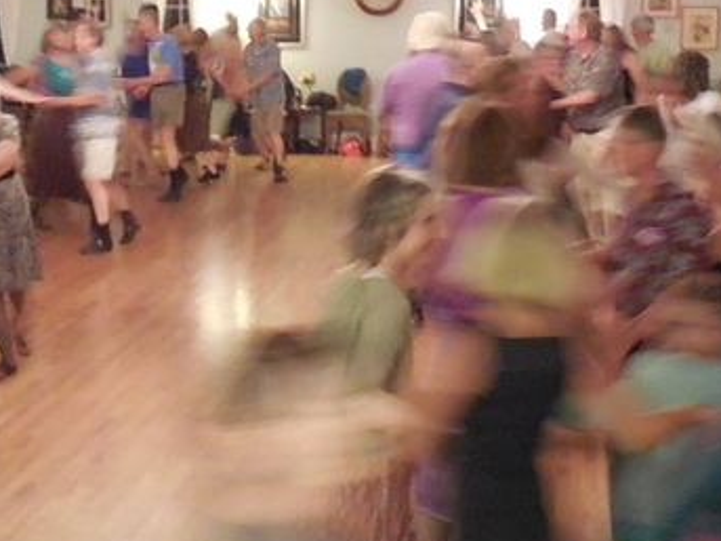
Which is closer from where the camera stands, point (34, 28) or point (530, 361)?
point (530, 361)

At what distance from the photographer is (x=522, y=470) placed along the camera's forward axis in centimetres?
284

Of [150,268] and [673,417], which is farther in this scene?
[150,268]

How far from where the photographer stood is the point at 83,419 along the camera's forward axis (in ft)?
18.7

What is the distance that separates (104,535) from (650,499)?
2.24 metres

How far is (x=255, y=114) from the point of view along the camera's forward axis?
1268cm

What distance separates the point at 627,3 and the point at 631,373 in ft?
39.9

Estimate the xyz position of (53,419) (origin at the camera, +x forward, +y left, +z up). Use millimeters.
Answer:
(5710, 1045, -508)

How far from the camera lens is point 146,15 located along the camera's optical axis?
11876 millimetres

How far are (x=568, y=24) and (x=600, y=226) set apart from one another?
6878 mm

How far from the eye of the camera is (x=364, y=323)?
3.11 m

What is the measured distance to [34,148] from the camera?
9.02 meters

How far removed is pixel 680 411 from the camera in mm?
2872

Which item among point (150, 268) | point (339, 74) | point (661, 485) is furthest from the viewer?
point (339, 74)

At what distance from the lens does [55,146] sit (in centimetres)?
891

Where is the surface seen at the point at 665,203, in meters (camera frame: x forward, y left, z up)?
(3.89, -0.68, 0.15)

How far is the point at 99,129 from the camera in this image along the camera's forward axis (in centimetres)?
873

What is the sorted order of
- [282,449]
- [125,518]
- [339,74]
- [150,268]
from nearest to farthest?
1. [282,449]
2. [125,518]
3. [150,268]
4. [339,74]

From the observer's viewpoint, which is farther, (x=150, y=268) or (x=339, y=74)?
(x=339, y=74)

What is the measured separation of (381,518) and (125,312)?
4.21 m

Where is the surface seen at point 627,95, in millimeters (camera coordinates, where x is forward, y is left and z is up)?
(10232, -1578, 1039)

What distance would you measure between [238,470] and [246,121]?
10887 millimetres

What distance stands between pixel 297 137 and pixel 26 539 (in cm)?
1044
